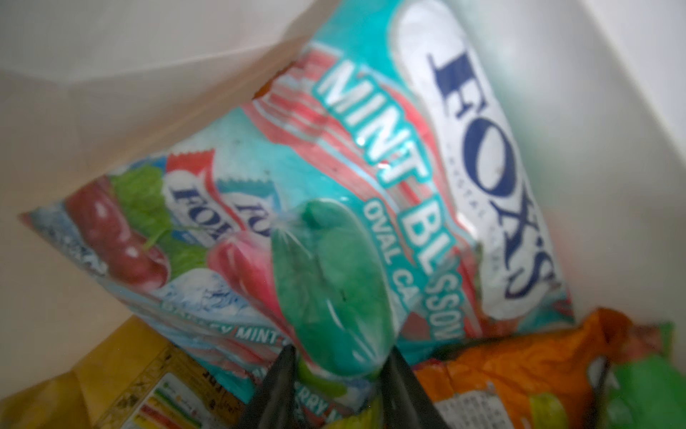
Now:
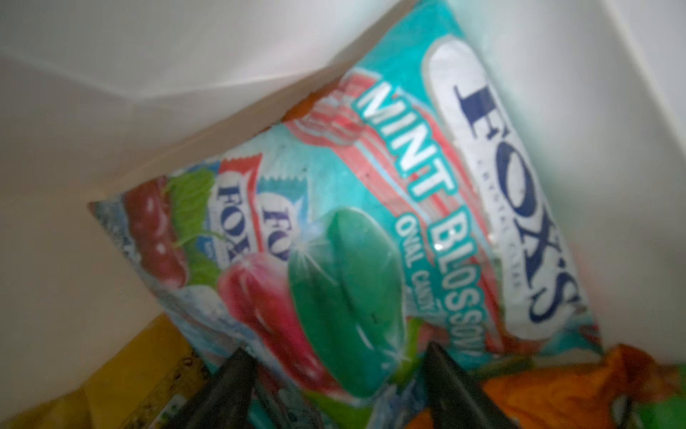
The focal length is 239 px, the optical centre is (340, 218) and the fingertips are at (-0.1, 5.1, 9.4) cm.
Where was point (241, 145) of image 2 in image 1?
[191, 137]
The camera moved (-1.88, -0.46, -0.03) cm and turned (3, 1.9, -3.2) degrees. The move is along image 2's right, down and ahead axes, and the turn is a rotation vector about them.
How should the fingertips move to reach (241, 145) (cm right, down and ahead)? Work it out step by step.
Match in image 1: (191, 137)
Lens distortion: small
With the camera's turn undone = (191, 137) rotated by (-3, -1.9, 3.2) degrees = (187, 141)
Parallax in x = 187 - 241 = -54 px
Pixels from centre = 187 - 340 = -153 px
Depth = (focal length * move right - pixels from centre * move ahead) / parallax = (239 * (-1.88) - (-153) * (-0.03)) / (-54) = (-449.32 - 4.59) / (-54) = -453.91 / (-54) = 8.4 cm
Right of the camera: about -3.5 cm
Down from the camera: about -2.4 cm
Offset = (right, down, depth) - fingertips = (-3.5, -2.4, 8.4) - (-0.1, 5.1, 9.4) = (-3.4, -7.5, -1.0) cm
Is that point where the fingertips would close? no
